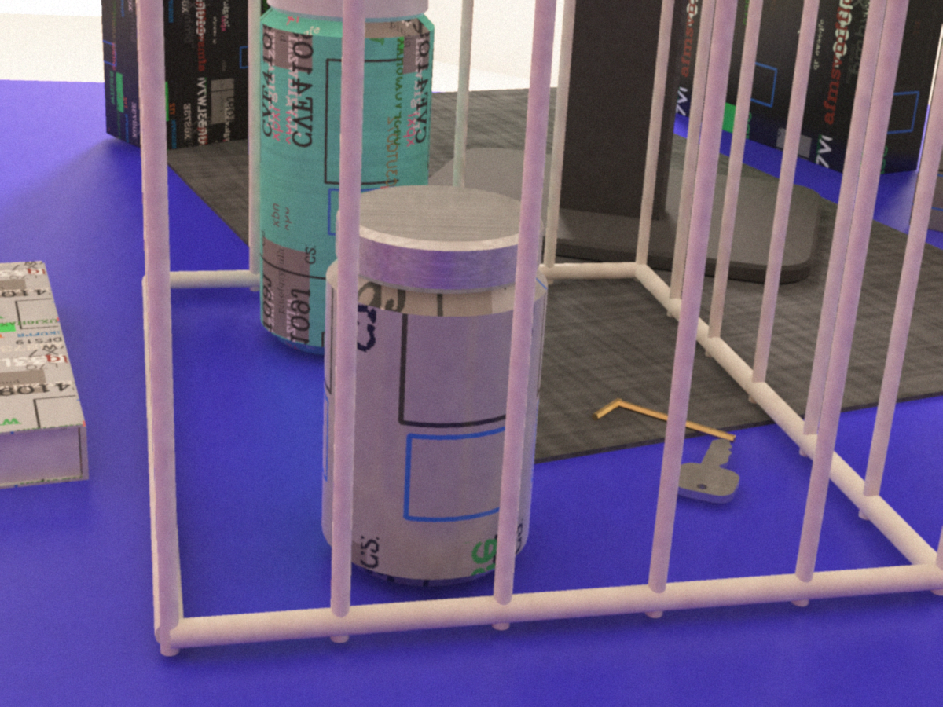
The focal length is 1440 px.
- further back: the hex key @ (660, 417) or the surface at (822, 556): The hex key @ (660, 417).
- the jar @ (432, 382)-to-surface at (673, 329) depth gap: 0.244 m.
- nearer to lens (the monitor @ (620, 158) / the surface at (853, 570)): The surface at (853, 570).
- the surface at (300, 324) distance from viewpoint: 0.585 m.
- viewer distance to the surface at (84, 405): 0.541 m.
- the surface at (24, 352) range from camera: 0.533 m.
